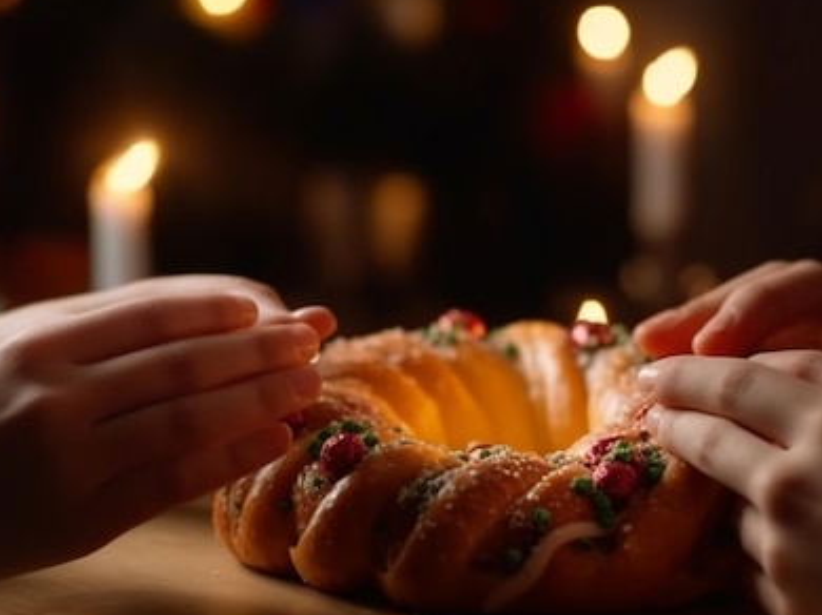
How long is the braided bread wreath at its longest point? 0.6 ft
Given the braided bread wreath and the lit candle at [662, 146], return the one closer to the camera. the braided bread wreath
